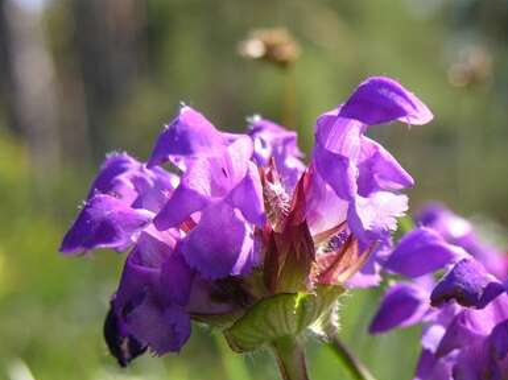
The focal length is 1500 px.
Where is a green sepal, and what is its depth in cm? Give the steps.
Location: (284, 318)
Edge pixels: (226, 339), (345, 290)
Apparent size = sqrt((345 - 226)**2 + (339 - 290)**2) = 129 px
True size ~ 1.7 cm
Distance from the camera = focal length * true size / apparent size = 1500 * 1.7 / 129 = 19.8 cm
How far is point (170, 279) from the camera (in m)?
0.190
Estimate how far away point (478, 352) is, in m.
0.203
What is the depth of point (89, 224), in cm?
19.4
